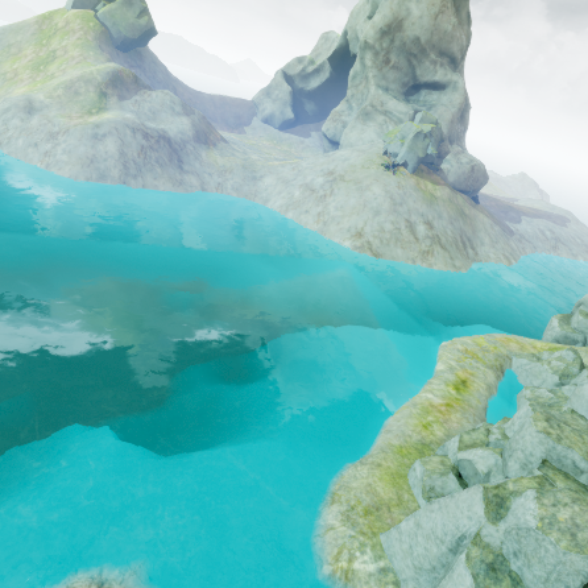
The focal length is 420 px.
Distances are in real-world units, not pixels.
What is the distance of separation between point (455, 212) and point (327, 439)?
35.2 metres

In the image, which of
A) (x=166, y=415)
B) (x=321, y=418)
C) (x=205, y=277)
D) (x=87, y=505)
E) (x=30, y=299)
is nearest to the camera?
(x=87, y=505)

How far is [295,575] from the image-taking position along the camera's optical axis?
1158 cm

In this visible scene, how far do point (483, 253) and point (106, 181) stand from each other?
127 ft

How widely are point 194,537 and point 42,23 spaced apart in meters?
64.8

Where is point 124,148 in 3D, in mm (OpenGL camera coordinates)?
(-15081, 12877, -37107)

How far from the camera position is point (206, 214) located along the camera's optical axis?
1531 inches

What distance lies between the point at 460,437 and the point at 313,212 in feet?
93.4

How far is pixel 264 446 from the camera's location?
1550cm

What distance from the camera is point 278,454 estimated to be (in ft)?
50.3

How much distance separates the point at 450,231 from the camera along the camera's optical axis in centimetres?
4310

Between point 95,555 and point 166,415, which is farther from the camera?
point 166,415

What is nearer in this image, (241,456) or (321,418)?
(241,456)

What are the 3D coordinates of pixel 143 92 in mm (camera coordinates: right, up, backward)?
(-15786, 20875, -43769)

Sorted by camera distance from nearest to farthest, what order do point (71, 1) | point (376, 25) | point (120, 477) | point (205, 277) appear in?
point (120, 477), point (205, 277), point (376, 25), point (71, 1)

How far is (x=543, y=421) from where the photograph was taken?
12549mm

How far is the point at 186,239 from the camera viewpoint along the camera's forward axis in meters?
34.9

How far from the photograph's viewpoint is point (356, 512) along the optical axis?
13.2 meters

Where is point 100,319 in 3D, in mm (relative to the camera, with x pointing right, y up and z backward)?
(-13747, -1852, -29346)

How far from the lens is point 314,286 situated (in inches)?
1379

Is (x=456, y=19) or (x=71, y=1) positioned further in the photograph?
(x=71, y=1)

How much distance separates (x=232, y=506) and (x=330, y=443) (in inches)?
209

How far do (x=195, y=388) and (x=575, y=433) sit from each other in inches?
627
